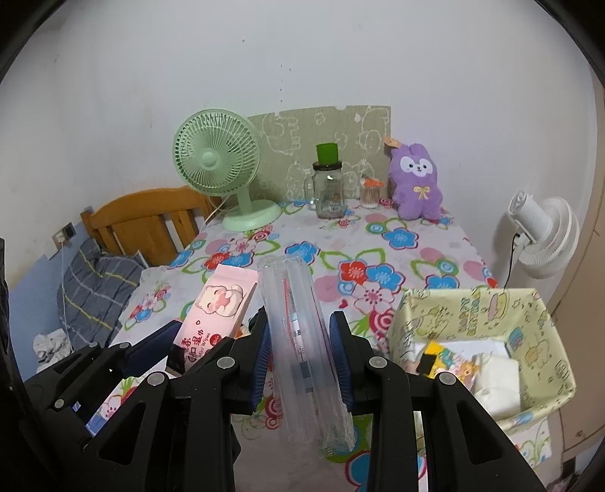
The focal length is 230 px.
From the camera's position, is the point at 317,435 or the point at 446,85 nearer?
the point at 317,435

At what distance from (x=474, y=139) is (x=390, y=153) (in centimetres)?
29.4

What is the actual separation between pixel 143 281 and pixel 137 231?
330 millimetres

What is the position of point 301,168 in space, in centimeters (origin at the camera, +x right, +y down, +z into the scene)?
(0.4, -27.3, 66.6)

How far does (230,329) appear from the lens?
13.9cm

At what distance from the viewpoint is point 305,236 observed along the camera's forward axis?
0.54m

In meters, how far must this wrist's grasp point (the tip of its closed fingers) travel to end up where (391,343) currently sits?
0.17

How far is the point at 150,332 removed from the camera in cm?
34.3

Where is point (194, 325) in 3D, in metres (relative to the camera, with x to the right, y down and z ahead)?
(-0.072, 0.045, 0.142)

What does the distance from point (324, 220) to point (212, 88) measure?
1.773 feet

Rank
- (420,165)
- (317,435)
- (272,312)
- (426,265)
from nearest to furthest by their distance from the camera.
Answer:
(317,435)
(272,312)
(426,265)
(420,165)

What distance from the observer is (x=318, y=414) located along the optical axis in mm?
89

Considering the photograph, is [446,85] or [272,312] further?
[446,85]

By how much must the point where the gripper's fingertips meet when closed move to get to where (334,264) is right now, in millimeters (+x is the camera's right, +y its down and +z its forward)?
(62, -27, 306)

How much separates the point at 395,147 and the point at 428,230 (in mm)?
250

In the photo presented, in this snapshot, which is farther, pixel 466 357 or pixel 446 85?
pixel 446 85

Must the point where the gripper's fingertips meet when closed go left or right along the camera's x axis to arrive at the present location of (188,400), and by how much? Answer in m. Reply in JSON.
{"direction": "left", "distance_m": 0.040}

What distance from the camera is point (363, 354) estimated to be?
8.4 cm

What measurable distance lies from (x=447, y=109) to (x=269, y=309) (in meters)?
0.72

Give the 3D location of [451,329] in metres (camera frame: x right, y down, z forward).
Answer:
(0.182, 0.084, 0.230)

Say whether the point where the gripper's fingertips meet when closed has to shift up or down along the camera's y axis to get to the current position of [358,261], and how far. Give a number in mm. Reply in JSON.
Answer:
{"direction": "up", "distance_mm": 33}

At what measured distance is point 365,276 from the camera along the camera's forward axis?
398 millimetres

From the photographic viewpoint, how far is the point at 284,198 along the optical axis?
73.3cm

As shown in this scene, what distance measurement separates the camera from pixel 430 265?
394mm

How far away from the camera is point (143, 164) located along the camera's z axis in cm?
70.9

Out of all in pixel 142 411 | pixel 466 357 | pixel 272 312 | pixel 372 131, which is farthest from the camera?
pixel 372 131

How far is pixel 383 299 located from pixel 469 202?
0.57 m
